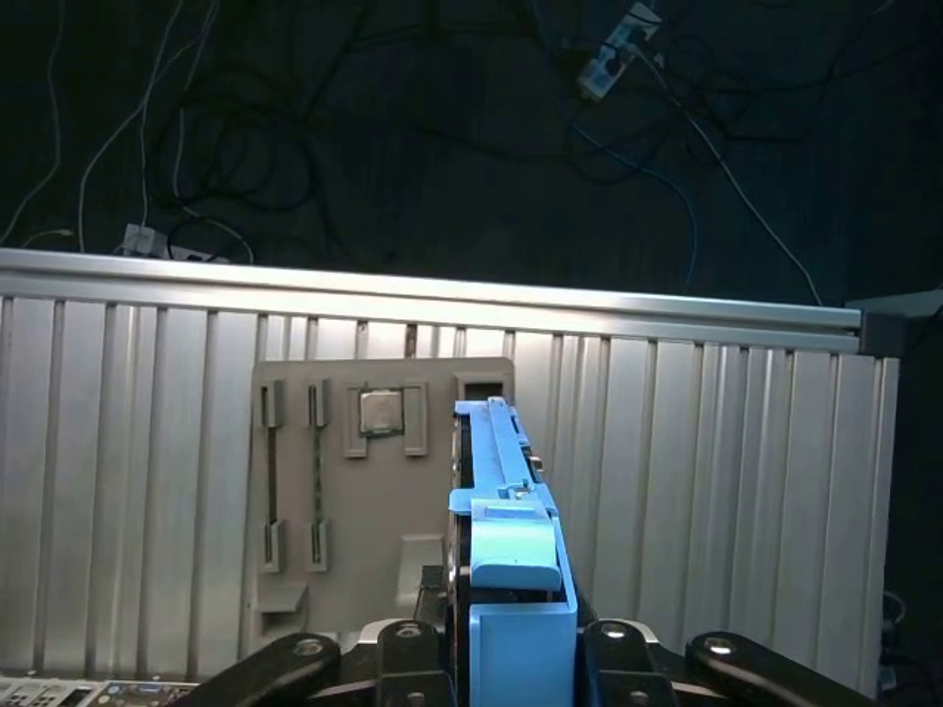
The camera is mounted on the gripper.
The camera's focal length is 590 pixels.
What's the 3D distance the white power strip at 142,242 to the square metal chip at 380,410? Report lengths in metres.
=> Approximately 0.986 metres
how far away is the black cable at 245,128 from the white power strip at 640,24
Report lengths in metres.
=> Approximately 0.899 metres
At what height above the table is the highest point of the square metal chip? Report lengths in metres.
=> Approximately 0.018 metres
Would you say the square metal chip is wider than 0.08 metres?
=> No
